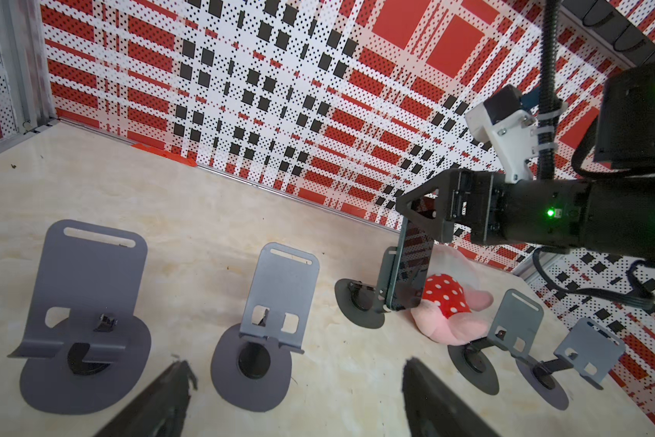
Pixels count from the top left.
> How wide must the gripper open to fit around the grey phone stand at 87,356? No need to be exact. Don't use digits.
ten centimetres
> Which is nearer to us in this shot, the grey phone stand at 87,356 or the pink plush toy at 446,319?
the grey phone stand
